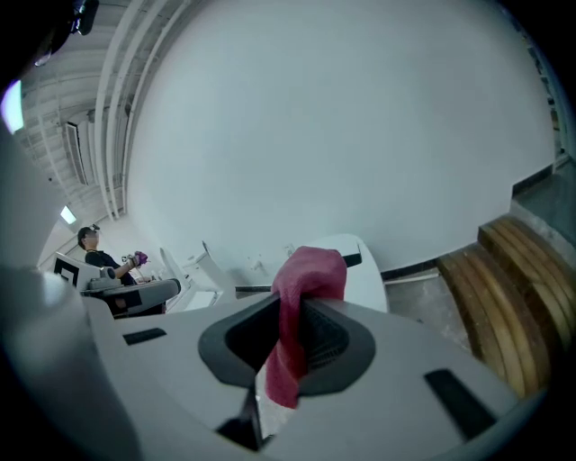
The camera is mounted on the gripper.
[request] Which one is closer up, point (402, 302) or point (325, 110)?
[reply] Of point (402, 302) and point (325, 110), the lower depth value goes to point (325, 110).
[request] Which object, point (392, 225) or point (410, 159), has more distance to the camera?
[reply] Of point (392, 225) and point (410, 159), the one with the larger depth is point (392, 225).
[request] does the camera sit more than 0.41 m from point (310, 218)
True or false?
[reply] true
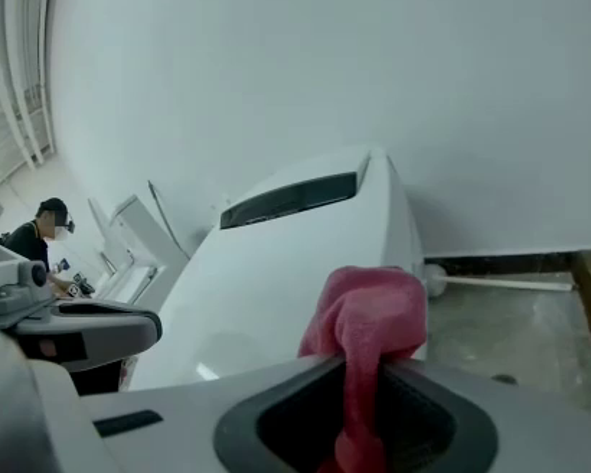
[request] Which one is closer up, point (312, 241) or the red cloth at (365, 333)?
[reply] Of point (312, 241) and the red cloth at (365, 333), the lower depth value goes to the red cloth at (365, 333).
[request] Which object, point (463, 144) or point (283, 257), has more distance to the camera?
[reply] Of point (463, 144) and point (283, 257), the one with the larger depth is point (463, 144).
[request] does the camera sit more than 0.7 m from point (276, 91)
True or false?
[reply] false
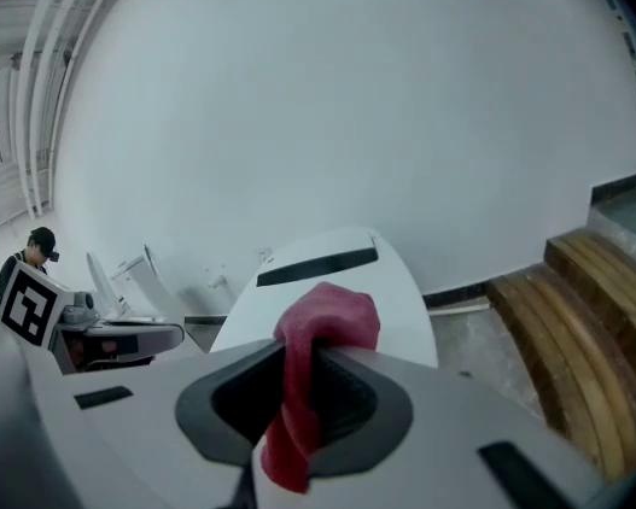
[request] Which one is closer up, point (285, 229) or the crumpled wiping cloth at (326, 314)?
[reply] Of point (285, 229) and the crumpled wiping cloth at (326, 314), the lower depth value goes to the crumpled wiping cloth at (326, 314).
[request] Which object, point (308, 264) or point (351, 191), has more distance to the camera?
[reply] Of point (308, 264) and point (351, 191), the one with the larger depth is point (351, 191).
[request] does the camera sit more than 0.2 m from point (367, 118)
True or false?
[reply] true
